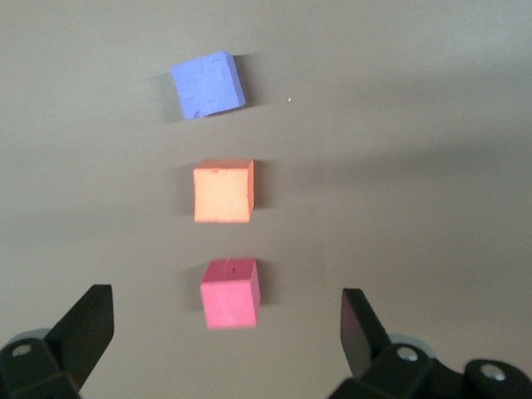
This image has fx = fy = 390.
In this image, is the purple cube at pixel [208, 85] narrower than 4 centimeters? No.
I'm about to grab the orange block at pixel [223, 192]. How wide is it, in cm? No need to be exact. 7 centimeters
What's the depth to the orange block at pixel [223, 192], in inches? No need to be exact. It's roughly 17 inches from the lens.
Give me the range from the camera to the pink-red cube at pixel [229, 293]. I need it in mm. 450 millimeters or so.
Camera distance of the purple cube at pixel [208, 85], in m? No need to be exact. Its depth is about 0.41 meters.
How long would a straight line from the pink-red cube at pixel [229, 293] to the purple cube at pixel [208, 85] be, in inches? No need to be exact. About 9 inches.
